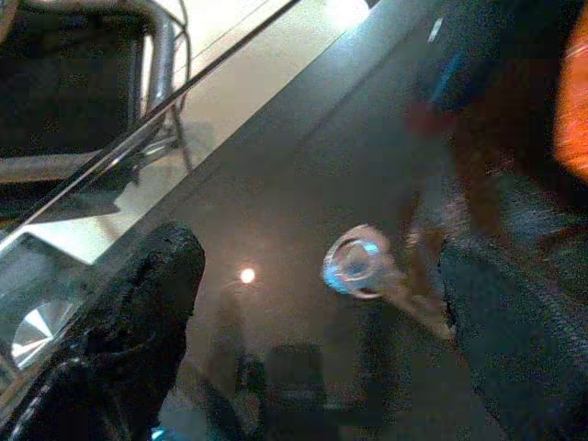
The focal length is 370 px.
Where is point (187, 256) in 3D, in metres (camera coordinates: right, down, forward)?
(-0.025, 0.010, 0.089)

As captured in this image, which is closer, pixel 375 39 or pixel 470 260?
pixel 470 260

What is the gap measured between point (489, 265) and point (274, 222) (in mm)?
134

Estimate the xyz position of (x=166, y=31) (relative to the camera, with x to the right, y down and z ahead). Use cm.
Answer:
(-15.5, -22.5, 44.9)

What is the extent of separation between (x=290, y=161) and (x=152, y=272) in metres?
0.155

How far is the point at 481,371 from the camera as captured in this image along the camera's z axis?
0.082 m

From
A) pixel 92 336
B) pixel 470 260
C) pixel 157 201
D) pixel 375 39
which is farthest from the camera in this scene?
pixel 375 39

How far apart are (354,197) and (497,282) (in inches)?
5.15

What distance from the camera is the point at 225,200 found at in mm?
212

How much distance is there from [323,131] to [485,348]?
0.170 metres

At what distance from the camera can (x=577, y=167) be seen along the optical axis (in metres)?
0.140

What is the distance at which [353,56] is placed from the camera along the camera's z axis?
0.253 meters

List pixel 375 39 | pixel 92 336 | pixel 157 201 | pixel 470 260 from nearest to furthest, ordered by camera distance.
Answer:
pixel 92 336, pixel 470 260, pixel 157 201, pixel 375 39

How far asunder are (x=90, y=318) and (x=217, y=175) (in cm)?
16.1

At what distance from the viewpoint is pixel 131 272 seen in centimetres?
7.5

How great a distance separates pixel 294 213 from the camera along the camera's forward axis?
0.206 meters

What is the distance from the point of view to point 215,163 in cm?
22.3

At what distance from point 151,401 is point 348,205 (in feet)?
0.497

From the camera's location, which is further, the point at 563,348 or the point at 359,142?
the point at 359,142

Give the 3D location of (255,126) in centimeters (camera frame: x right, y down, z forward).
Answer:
(-2.4, -5.6, 23.3)

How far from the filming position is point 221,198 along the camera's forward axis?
0.696 ft

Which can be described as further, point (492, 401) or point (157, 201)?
point (157, 201)

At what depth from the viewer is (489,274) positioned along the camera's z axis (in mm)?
81
